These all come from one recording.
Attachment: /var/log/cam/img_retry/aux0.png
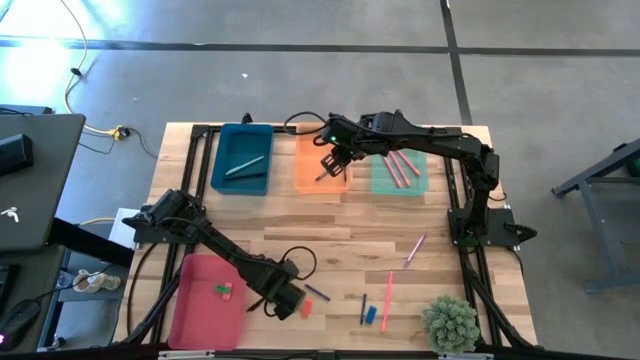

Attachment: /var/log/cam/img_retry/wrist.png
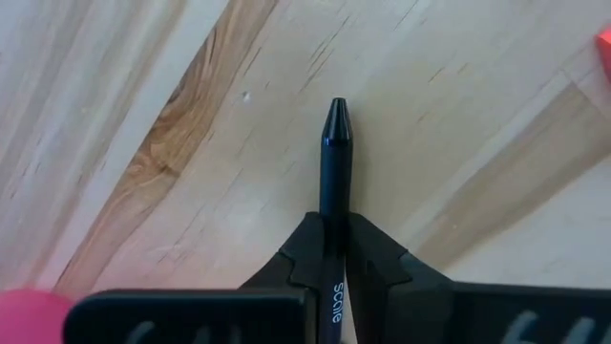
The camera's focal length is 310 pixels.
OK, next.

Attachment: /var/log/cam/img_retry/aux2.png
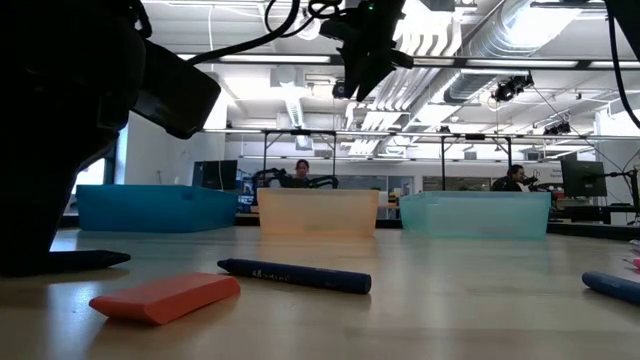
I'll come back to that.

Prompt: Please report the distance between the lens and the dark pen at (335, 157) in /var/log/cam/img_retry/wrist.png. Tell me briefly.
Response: Roughly 85 mm.

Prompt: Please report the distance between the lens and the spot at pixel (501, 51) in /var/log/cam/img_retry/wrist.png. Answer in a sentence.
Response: It's 82 mm away.

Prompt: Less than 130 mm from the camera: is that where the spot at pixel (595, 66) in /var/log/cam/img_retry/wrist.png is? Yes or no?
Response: Yes.

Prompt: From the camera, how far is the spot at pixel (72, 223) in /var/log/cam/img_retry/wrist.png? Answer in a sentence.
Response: That's 100 mm.

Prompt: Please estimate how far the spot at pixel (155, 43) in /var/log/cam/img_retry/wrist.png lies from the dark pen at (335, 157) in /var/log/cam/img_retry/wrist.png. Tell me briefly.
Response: 57 mm

